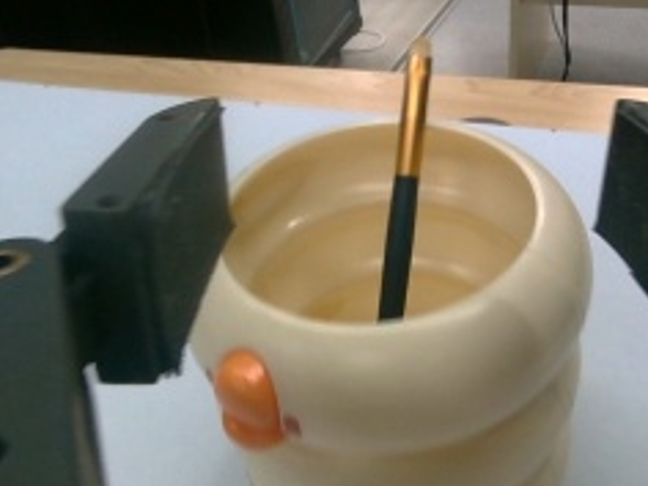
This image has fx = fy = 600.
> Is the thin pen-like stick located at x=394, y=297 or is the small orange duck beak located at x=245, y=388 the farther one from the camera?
The thin pen-like stick
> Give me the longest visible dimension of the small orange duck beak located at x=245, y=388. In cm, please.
2.1 cm
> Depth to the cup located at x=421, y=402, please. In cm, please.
11.7 cm
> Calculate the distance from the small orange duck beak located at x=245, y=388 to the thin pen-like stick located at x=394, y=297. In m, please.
0.041 m
